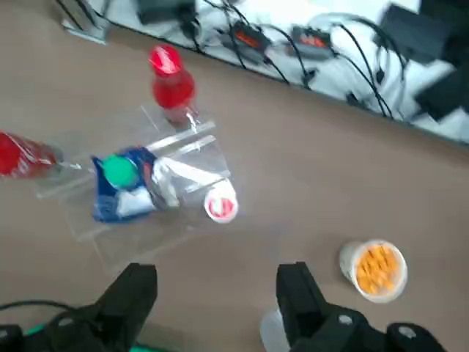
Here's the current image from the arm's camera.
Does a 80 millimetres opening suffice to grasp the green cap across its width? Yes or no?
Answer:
yes
